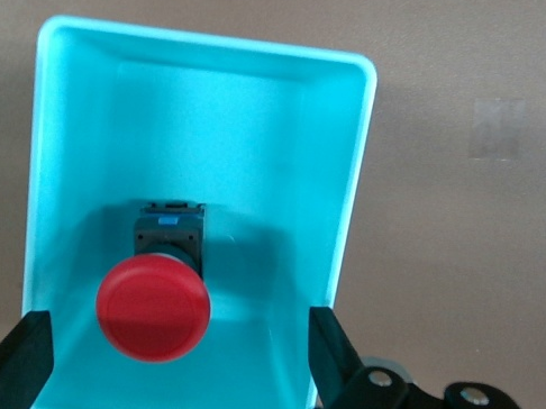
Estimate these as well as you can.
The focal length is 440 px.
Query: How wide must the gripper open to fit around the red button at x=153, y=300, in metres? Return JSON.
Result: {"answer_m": 0.037}
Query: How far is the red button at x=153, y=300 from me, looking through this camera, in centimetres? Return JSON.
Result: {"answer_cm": 14.3}
